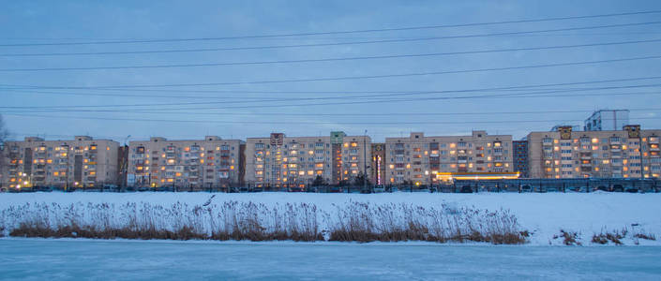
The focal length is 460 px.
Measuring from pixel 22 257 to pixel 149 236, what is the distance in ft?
23.1

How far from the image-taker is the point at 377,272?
44.8 feet

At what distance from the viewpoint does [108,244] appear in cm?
2119

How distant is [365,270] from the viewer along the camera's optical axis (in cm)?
1398

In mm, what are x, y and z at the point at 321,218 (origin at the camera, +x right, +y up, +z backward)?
(-543, -4535, -26609)

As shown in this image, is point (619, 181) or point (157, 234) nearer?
point (157, 234)

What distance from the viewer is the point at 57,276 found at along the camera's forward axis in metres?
13.0

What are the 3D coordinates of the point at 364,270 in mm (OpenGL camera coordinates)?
(1028, -3955, -13992)

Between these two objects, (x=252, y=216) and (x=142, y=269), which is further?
(x=252, y=216)

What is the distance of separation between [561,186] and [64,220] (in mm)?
53424

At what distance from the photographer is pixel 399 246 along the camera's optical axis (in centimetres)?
2047

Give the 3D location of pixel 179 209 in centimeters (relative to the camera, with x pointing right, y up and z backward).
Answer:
(-826, -377, -2512)

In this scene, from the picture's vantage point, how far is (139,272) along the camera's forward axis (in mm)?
13664

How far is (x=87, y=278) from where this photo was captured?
1264 centimetres

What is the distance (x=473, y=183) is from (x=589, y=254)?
50.0 metres

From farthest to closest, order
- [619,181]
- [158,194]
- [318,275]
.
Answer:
[619,181] > [158,194] > [318,275]

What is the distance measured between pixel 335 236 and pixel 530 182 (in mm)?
58285

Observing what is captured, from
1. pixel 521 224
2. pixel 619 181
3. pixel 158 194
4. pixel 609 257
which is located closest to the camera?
pixel 609 257

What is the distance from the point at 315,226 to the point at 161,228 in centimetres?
798

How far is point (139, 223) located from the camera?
24.6m

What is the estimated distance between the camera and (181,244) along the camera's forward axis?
21.4 metres

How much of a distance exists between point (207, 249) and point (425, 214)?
37.5 feet

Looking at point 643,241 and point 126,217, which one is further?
point 126,217
